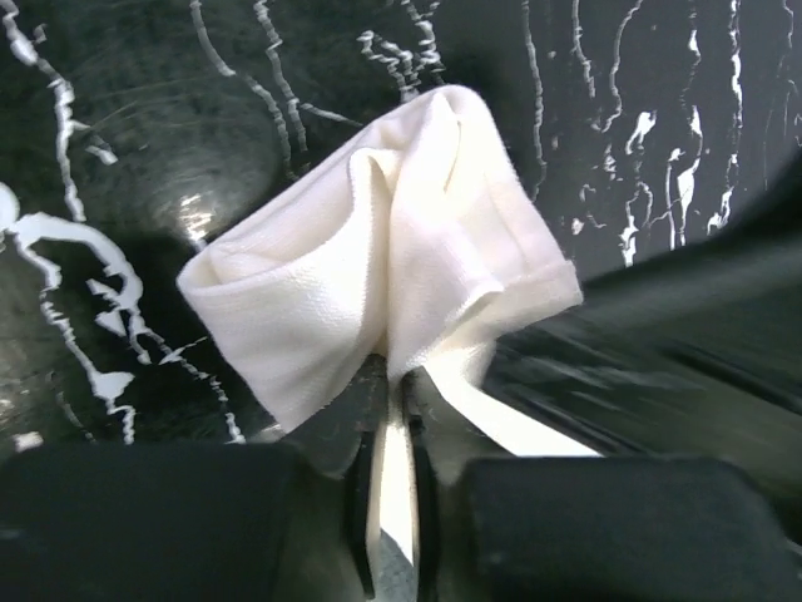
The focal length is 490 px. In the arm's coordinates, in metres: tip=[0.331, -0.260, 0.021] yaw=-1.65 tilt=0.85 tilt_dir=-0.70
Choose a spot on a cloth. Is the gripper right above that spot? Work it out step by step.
Cloth: pixel (410, 251)
Where the gripper would land: (379, 360)
Error right in the picture: about -0.011 m, after correcting for the viewing angle (in raw pixels, the point is right of the landing spot)
Error up in the picture: about 0.038 m
Picture right, in the arm's axes = (cos(yaw), sin(yaw)) = (cos(-1.65), sin(-1.65)) = (-0.079, -0.997)
Picture up, in the arm's axes = (-sin(yaw), cos(yaw)) = (0.997, -0.079)
Move = error right * picture right + error up * picture up = -0.011 * (-0.079, -0.997) + 0.038 * (0.997, -0.079) = (0.039, 0.008) m
Target = tip + move = (0.331, -0.260) + (0.039, 0.008) = (0.370, -0.252) m
Length of the move = sqrt(0.039^2 + 0.008^2) = 0.040 m
Lined up (within 0.02 m)? 0.040 >= 0.02, so no
